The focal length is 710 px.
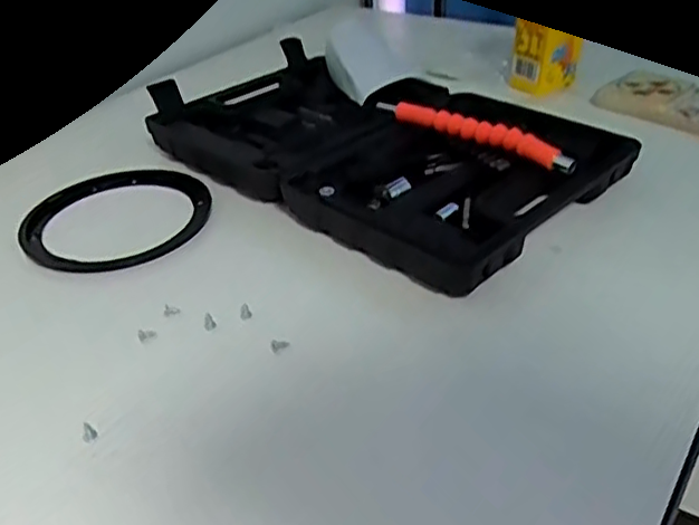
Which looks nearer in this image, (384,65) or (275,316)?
(275,316)

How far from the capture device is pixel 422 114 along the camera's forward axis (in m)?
0.543

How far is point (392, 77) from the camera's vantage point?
2.108 feet

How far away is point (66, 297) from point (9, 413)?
0.316ft

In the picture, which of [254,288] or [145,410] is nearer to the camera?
[145,410]

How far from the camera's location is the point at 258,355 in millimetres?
388

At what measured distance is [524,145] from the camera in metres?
0.484

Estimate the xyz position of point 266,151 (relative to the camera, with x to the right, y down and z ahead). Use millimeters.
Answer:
(-67, -89, 567)

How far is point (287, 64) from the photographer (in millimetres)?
702

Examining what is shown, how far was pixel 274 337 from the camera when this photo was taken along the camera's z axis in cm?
39.7

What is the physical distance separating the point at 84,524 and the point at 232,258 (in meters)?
0.201

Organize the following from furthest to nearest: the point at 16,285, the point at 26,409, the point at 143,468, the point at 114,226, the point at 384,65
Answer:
the point at 384,65, the point at 114,226, the point at 16,285, the point at 26,409, the point at 143,468

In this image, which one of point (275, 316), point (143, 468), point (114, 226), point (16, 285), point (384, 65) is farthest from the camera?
point (384, 65)

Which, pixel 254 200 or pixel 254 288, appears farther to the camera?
pixel 254 200

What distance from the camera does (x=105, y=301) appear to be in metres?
0.434

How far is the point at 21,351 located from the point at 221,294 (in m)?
0.116

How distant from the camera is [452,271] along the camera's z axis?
0.404 meters

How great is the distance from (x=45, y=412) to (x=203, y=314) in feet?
0.332

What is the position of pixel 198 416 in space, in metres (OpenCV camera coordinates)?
(-0.076, 0.077, 0.354)

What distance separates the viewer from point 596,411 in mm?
440

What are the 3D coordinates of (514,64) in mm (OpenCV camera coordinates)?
(159, -192, 685)

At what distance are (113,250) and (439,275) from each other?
0.756 feet

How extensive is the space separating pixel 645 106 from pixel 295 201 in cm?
37.4
